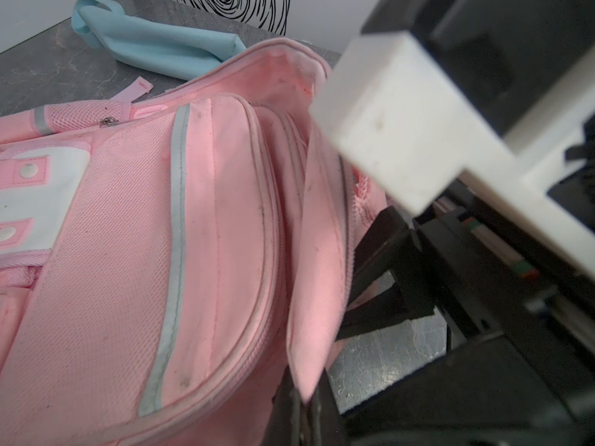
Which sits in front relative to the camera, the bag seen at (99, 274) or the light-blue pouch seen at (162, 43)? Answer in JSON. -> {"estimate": "bag"}
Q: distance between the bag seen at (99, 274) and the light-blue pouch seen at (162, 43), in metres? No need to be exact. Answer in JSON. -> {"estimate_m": 0.36}
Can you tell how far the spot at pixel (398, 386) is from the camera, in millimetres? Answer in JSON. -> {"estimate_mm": 82}
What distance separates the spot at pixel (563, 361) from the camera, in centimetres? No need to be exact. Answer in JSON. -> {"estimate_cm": 6}
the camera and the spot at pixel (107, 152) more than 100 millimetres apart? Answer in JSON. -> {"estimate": true}
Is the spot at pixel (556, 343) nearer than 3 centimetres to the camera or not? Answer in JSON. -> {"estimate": false}
